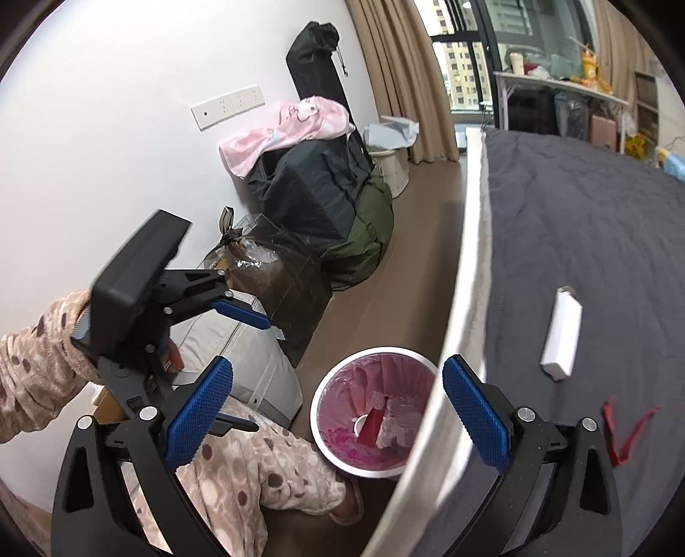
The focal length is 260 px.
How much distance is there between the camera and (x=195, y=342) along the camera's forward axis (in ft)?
1.63

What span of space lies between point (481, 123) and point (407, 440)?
3541 millimetres

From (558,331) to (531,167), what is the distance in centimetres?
52.5

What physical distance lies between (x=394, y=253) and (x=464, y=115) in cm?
281.2

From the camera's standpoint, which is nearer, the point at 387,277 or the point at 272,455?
the point at 272,455

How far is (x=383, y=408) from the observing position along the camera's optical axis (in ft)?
1.96

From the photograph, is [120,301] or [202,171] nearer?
[120,301]

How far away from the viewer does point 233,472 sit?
0.24 metres

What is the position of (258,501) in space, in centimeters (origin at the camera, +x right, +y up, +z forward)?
(-10.6, -28.7, 25.4)

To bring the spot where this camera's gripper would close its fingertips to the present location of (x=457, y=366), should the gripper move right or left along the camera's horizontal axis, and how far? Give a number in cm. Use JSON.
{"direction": "right", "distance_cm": 4.7}

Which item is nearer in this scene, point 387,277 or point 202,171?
point 202,171

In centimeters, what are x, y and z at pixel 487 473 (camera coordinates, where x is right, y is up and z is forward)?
(12.2, -15.1, 14.8)

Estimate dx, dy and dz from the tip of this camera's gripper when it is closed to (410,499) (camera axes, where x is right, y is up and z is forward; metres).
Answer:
(0.061, -0.145, 0.035)

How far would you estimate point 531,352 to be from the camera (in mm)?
216

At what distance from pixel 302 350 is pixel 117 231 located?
0.71 meters

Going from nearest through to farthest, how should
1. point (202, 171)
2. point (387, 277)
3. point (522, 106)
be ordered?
point (202, 171) < point (387, 277) < point (522, 106)

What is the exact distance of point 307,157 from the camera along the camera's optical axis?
29.12 inches

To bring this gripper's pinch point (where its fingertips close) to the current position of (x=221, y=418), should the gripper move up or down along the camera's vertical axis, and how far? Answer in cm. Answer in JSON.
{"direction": "down", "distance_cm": 5.5}

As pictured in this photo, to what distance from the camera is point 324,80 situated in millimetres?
958

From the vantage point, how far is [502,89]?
3.514 feet

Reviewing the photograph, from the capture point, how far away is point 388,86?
5.127 ft

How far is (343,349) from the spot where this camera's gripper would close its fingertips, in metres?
0.78

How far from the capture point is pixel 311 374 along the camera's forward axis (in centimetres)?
84.7

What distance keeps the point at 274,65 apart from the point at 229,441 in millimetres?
1269

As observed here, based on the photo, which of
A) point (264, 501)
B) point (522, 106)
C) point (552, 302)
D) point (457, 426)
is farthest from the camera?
point (522, 106)

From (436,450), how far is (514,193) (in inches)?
18.38

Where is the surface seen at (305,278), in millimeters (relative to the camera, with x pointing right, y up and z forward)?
(-109, 28, 879)
